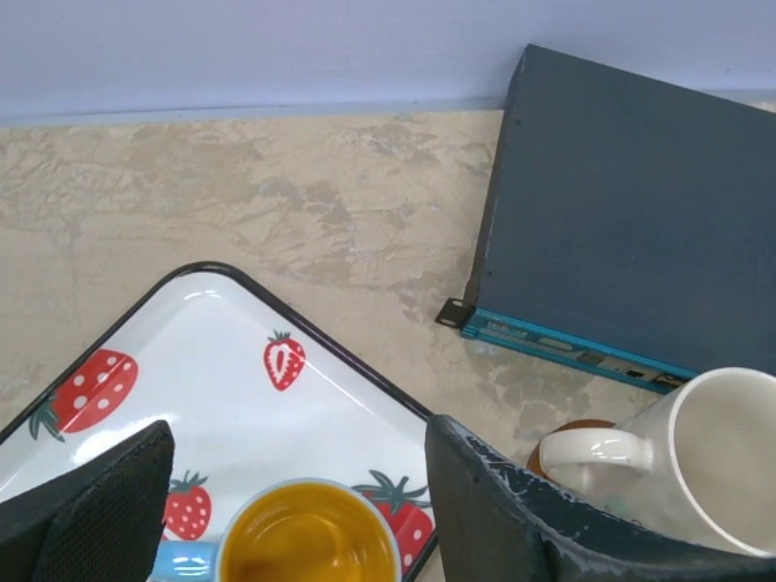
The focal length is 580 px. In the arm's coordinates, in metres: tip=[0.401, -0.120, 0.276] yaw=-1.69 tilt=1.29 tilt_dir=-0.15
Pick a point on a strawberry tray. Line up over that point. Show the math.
Strawberry tray: pixel (199, 345)
Going straight down, the gripper lands at: (284, 540)
Offset right in the image ≈ -0.067 m
Offset up in the image ≈ 0.136 m
Image right, in the arm's axes = (cos(yaw), sin(yaw)) = (cos(-1.69), sin(-1.69)) = (-0.119, -0.993)
Image up, in the arm's axes = (-sin(yaw), cos(yaw)) = (0.993, -0.119)
Move = offset right · image right + offset up · image up = -0.067 · (-0.119, -0.993) + 0.136 · (0.993, -0.119) = (0.143, 0.050) m
Goal = tip + move = (0.401, -0.120) + (0.143, 0.050) = (0.544, -0.070) m
Length of the move = √(0.143² + 0.050²) = 0.151 m
Lined up before moving (within 0.02 m)? 0.151 ≥ 0.02, so no
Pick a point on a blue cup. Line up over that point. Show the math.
Blue cup: pixel (307, 567)
Going straight down, the gripper lands at: (284, 540)
Offset right in the image ≈ 0.015 m
Offset up in the image ≈ -0.015 m
Image right, in the arm's axes = (cos(yaw), sin(yaw)) = (cos(-1.69), sin(-1.69)) = (-0.119, -0.993)
Image up, in the arm's axes = (-sin(yaw), cos(yaw)) = (0.993, -0.119)
Move = offset right · image right + offset up · image up = 0.015 · (-0.119, -0.993) + (-0.015) · (0.993, -0.119) = (-0.017, -0.013) m
Goal = tip + move = (0.401, -0.120) + (-0.017, -0.013) = (0.384, -0.133) m
Length of the move = √((-0.017)² + (-0.013)²) = 0.021 m
Lined up before moving (within 0.02 m)? 0.021 ≥ 0.02, so no
